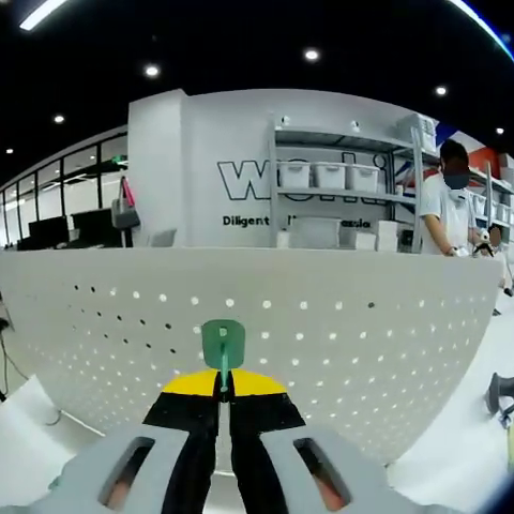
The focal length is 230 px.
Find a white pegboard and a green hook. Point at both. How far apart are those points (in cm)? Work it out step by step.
White pegboard: pixel (328, 343), depth ≈ 15.1 cm
Green hook: pixel (223, 345), depth ≈ 12.2 cm
Gap in the image plane ≈ 8.0 cm
Depth gap = 15.1 − 12.2 = 2.9 cm
Straight-line distance = √(gap in the image plane² + depth gap²) = √(8.0² + 2.9²) = 8.5 cm
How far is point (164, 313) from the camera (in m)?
0.172
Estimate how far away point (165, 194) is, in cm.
234.8
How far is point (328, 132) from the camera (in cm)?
160.6
